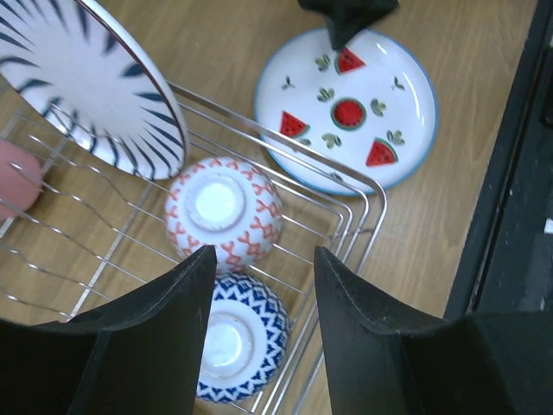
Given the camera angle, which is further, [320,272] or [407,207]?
[407,207]

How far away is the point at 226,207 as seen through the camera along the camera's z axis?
28.6 centimetres

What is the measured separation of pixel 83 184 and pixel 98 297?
126 mm

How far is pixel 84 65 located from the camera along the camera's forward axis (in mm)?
259

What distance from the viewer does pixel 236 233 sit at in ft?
0.953

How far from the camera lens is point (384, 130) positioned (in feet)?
1.265

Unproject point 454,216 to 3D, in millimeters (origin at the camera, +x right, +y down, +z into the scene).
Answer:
(196, 5, 376)

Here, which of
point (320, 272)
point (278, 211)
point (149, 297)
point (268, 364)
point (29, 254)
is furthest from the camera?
point (29, 254)

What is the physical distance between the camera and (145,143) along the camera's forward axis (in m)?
0.313

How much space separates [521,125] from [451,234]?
6.70 inches

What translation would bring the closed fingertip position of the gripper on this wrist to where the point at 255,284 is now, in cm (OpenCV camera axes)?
(-1.4, 4.2, 13.8)

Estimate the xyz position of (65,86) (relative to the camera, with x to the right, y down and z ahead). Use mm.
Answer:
(-188, -111, 295)

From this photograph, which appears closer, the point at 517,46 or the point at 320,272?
the point at 320,272

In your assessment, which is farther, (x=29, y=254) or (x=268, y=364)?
(x=29, y=254)

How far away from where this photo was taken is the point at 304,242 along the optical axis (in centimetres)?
36.6

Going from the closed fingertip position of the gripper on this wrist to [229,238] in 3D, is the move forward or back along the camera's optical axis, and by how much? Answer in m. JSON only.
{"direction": "forward", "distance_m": 0.142}

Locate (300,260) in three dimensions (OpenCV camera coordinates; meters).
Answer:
(0.023, 0.052, 0.362)

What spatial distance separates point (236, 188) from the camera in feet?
0.952

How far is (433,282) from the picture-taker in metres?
0.361

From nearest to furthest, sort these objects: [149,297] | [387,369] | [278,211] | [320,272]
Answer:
[387,369] < [149,297] < [320,272] < [278,211]

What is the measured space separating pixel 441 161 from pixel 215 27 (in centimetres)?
31.8

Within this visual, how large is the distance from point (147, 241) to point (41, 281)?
11.6 cm

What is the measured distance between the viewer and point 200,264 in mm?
120

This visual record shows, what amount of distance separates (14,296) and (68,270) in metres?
0.059

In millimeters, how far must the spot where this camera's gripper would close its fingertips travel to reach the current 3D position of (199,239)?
157

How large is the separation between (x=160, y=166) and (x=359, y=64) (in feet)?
0.853

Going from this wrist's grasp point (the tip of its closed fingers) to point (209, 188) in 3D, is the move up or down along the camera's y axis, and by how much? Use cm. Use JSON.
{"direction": "up", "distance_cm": 3.9}
